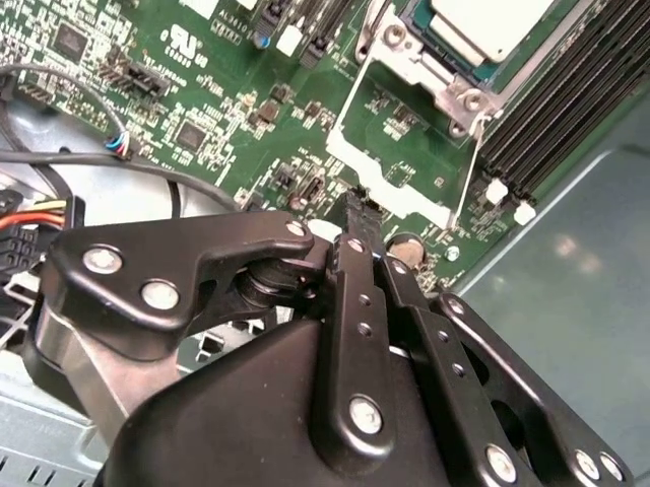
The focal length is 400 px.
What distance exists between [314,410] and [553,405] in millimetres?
64

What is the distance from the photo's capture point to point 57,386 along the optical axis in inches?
2.97

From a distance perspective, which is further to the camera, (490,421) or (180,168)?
(180,168)

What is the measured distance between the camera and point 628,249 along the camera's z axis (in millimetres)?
166

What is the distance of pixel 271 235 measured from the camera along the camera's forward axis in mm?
106

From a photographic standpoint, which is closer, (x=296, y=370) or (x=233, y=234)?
(x=296, y=370)

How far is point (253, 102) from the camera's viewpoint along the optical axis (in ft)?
0.584

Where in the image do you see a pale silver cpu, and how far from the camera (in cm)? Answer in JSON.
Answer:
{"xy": [488, 24], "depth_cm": 16.0}

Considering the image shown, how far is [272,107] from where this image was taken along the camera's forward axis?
6.99 inches

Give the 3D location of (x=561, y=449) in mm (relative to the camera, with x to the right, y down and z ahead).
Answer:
(49, 43, 82)

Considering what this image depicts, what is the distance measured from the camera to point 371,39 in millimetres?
166

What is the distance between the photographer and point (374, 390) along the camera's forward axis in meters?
0.069

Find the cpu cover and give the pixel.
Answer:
(384, 190)

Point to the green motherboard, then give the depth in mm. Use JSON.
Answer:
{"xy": [204, 91], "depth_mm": 175}

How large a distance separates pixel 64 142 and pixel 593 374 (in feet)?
1.037

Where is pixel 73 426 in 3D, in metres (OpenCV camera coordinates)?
(-0.097, 0.072, 0.154)

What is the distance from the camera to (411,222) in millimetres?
212

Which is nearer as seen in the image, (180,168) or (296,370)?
(296,370)

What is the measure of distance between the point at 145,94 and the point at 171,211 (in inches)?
2.49

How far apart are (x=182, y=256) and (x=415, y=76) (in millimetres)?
130
